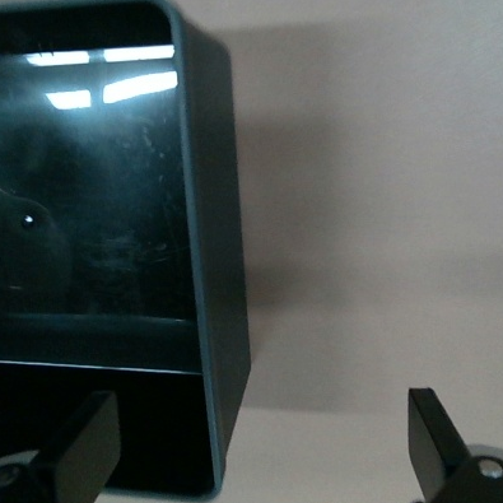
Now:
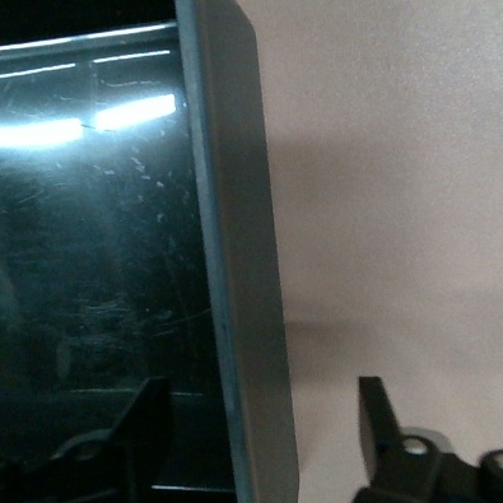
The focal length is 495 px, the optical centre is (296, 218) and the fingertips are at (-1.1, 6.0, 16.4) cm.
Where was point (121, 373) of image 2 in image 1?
[129, 288]
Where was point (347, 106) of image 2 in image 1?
[292, 106]
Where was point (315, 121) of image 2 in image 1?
[270, 114]
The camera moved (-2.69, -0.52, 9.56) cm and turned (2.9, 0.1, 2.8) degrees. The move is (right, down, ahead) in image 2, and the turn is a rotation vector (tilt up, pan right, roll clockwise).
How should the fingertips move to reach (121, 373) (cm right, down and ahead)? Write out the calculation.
Match in image 1: (129, 288)
Lens distortion: small
With the camera's turn undone = (129, 288) rotated by (-2.9, -0.1, -2.8) degrees = (131, 322)
Shift in y = 322 - 373 = -51 px
Pixels from centre = 322 - 218 = 104 px
Depth = (focal length * move down - pixels from centre * move ahead) / shift = (495 * (-0.52) - 104 * 9.56) / (-51) = (-257.4 - 994.24) / (-51) = -1251.64 / (-51) = 24.5 cm
Right of the camera = (x - centre x) * depth / focal length = (121 - 296) * 24.5 / 495 = -8.7 cm
Down from the camera = (y - centre y) * depth / focal length = (373 - 218) * 24.5 / 495 = 7.7 cm
Offset = (right, down, depth) - fingertips = (-8.7, 7.7, 24.5) - (-1.1, 6.0, 16.4) = (-7.6, 1.7, 8.1) cm
If I closed now, would that point be between the fingertips? no
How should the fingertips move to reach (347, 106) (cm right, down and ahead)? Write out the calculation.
Match in image 1: (292, 106)
Lens distortion: small
With the camera's turn undone = (292, 106) rotated by (-2.9, -0.1, -2.8) degrees = (286, 132)
Shift in x = 286 - 347 = -61 px
Pixels from centre = 286 - 296 = -10 px
Depth = (focal length * move right - pixels from centre * move ahead) / shift = (495 * (-2.69) - (-10) * 9.56) / (-61) = (-1331.55 - (-95.6)) / (-61) = -1235.95 / (-61) = 20.3 cm
Right of the camera = (x - centre x) * depth / focal length = (347 - 296) * 20.3 / 495 = 2.1 cm
Down from the camera = (y - centre y) * depth / focal length = (106 - 218) * 20.3 / 495 = -4.6 cm
Offset = (right, down, depth) - fingertips = (2.1, -4.6, 20.3) - (-1.1, 6.0, 16.4) = (3.2, -10.6, 3.9) cm
If I closed now, would that point be between the fingertips? no
